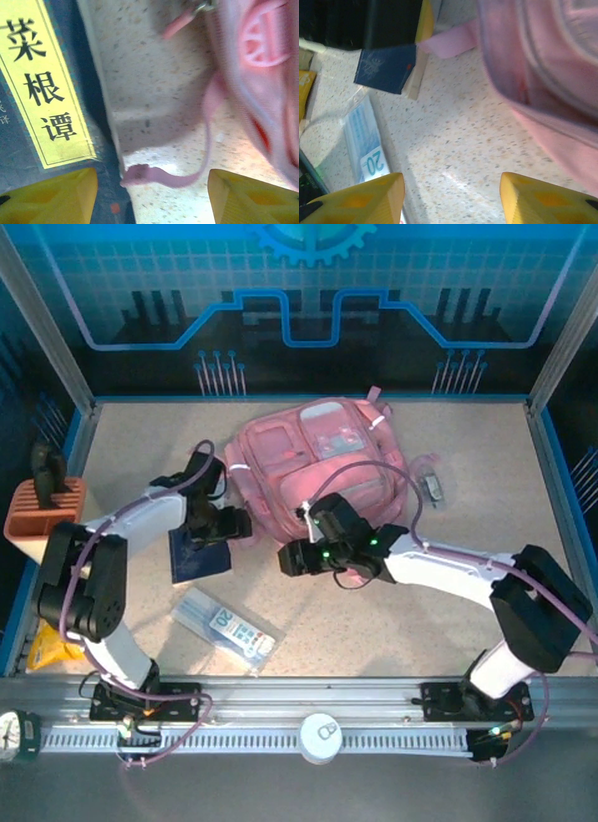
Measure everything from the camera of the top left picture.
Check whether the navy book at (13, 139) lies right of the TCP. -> nope
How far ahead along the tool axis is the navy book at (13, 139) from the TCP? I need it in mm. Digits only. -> 8
